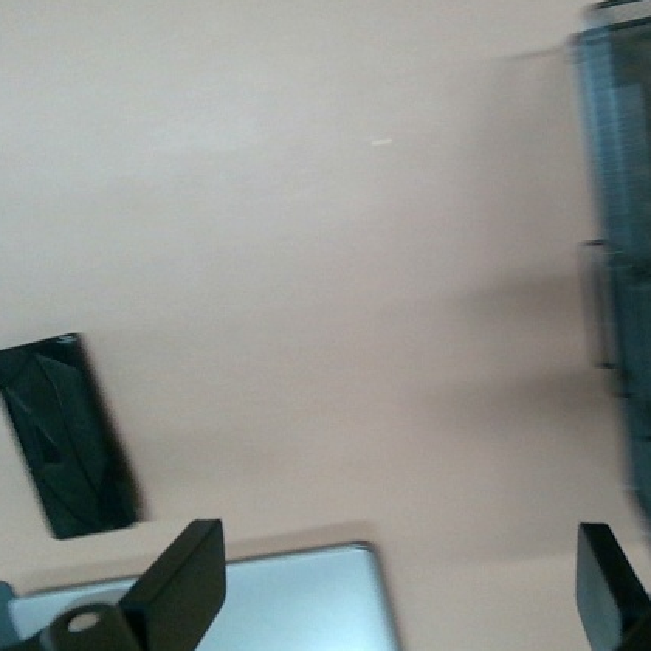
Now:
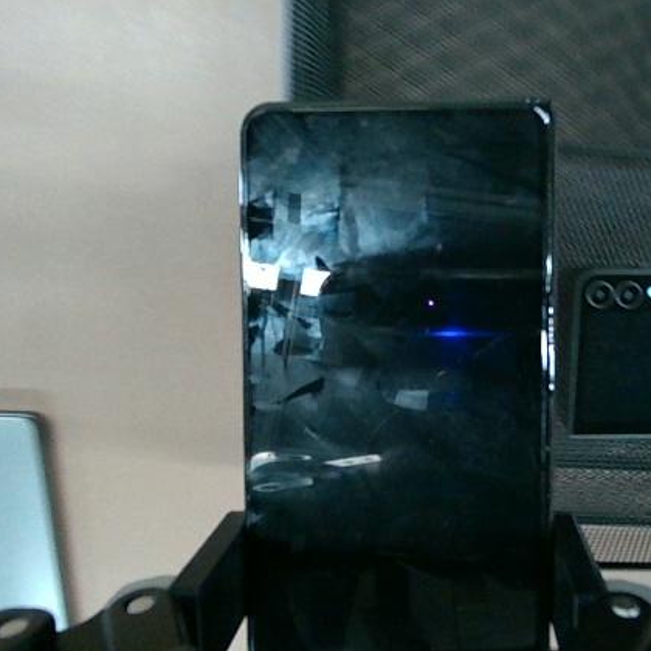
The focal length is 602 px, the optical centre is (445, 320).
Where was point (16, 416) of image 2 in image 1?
[351, 547]
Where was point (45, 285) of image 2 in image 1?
[360, 427]
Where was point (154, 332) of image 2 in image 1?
[459, 448]
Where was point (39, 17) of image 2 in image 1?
[330, 202]
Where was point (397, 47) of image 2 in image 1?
[643, 145]
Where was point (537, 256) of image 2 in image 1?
moved
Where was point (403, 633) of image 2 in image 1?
out of view
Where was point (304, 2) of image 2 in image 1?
[599, 138]
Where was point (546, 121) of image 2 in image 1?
moved
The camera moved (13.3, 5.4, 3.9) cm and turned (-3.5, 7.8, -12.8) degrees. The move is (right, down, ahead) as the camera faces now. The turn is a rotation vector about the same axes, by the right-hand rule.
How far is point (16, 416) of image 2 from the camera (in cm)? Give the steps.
In image 1: (351, 547)
Lens distortion: small
With the camera's turn undone = (351, 547) rotated by (3.5, -7.8, 12.8) degrees = (223, 478)
Disparity in x = 223 − 16 = 207 px
Pixels from centre = 223 − 445 = -222 px
Depth = (focal length × move right − pixels from centre × move ahead) / disparity = (602 × 13.3 − (-222) × 3.9) / 207 = (8006.6 − (-865.8)) / 207 = 8872.4 / 207 = 42.9 cm
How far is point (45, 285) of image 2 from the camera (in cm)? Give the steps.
In image 1: (360, 427)
Lens distortion: small
With the camera's turn undone = (360, 427) rotated by (3.5, -7.8, 12.8) degrees = (258, 361)
Disparity in x = 258 − 45 = 213 px
Pixels from centre = 258 − 445 = -187 px
Depth = (focal length × move right − pixels from centre × move ahead) / disparity = (602 × 13.3 − (-187) × 3.9) / 213 = (8006.6 − (-729.3)) / 213 = 8735.9 / 213 = 41.0 cm
